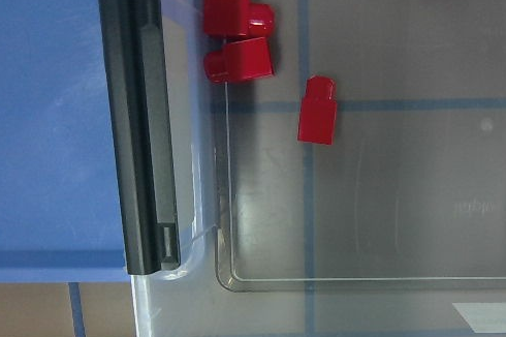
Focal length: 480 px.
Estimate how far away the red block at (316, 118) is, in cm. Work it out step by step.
Real span ≈ 5.7 cm
Edges: (314, 142), (322, 77)
Span in the image = √((322 − 314)² + (142 − 77)²) = 65 px
Distance = focal length × real span ÷ span in the image = 480 × 5.7 ÷ 65 = 42.1 cm
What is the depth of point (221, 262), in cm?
48.3
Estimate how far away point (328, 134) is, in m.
0.419
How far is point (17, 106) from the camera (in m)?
0.442
